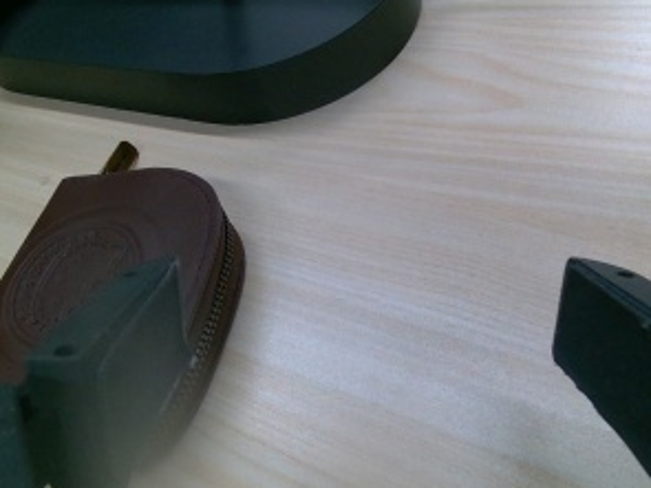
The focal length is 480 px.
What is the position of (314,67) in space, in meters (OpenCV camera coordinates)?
(-0.005, -0.073, 0.199)

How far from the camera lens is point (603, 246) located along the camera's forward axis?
15.3 centimetres

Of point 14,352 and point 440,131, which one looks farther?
point 440,131

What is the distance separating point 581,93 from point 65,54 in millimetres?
287

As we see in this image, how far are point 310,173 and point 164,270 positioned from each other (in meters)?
0.114

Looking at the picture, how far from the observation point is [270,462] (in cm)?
14.0

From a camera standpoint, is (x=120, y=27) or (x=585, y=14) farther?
(x=120, y=27)

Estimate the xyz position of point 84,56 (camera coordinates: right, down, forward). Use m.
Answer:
(-0.144, -0.112, 0.287)

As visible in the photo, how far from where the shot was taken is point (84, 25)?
0.308 m

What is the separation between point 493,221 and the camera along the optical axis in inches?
6.56

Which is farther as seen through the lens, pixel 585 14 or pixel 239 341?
pixel 585 14

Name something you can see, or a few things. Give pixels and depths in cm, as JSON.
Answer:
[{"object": "worktop", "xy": [477, 208], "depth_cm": 17.1}, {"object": "brown pouch", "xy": [89, 277], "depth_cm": 15.8}]

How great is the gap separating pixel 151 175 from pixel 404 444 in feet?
0.425

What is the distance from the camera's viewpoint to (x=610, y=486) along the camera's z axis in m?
0.119

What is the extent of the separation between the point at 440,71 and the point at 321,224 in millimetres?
91

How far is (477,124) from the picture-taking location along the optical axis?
0.191 metres

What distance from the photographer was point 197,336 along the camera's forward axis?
0.145 metres

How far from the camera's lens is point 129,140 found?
0.775 ft
